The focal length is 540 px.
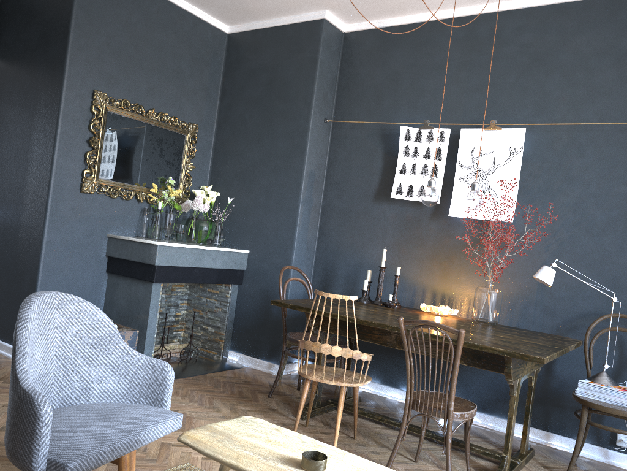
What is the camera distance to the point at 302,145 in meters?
4.49

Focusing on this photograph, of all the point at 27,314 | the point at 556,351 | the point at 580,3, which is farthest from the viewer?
the point at 580,3

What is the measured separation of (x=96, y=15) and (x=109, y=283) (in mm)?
2014

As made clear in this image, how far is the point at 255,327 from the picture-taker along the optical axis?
15.2 ft

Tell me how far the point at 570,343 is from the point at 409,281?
4.37 feet

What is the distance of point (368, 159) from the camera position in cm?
447

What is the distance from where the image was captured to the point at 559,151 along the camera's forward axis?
3.64 m

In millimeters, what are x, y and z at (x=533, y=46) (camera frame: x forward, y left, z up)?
(3790, -1537, 1379)

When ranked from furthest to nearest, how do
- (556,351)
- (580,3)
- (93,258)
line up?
(93,258)
(580,3)
(556,351)

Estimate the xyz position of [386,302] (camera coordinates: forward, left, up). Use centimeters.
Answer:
(429, -57, -46)

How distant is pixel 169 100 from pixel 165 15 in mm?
679

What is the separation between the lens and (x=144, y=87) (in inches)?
173

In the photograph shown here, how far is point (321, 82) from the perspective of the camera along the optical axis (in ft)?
14.8

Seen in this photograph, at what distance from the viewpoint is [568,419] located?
349cm

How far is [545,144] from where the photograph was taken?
370cm

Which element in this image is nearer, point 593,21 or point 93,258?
point 593,21

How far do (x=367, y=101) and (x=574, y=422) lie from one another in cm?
282

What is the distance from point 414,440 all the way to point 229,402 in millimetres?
1206

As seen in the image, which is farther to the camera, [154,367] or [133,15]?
[133,15]

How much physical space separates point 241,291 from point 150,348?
99 cm

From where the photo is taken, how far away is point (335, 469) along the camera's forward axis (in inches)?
53.5

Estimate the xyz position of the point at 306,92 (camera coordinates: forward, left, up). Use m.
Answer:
(4.51, 0.06, 1.26)
